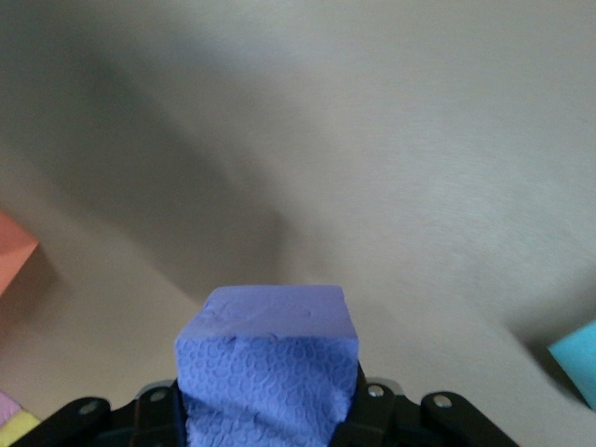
Relative to the camera, the spot at pixel <159, 89> sits at a depth of 21.0 centimetres.
The spot at pixel <152, 335> appears at a camera distance of 25.0 centimetres.
Between the spot at pixel <419, 46> and the spot at pixel <277, 266>, the lens is nearest to the spot at pixel <419, 46>.
The camera sees the spot at pixel <35, 238> at a depth of 24.2 centimetres.
The spot at pixel <107, 323> sits 25.2 centimetres from the camera.
Seen from the camera, the spot at pixel <546, 330> lies at a depth of 22.3 centimetres.
The straight-line distance between the spot at pixel <152, 335> and the spot at pixel <419, 46> is 24.7 centimetres.
Between the spot at pixel <107, 323> and the spot at pixel <277, 266>, the distance is 13.0 centimetres.
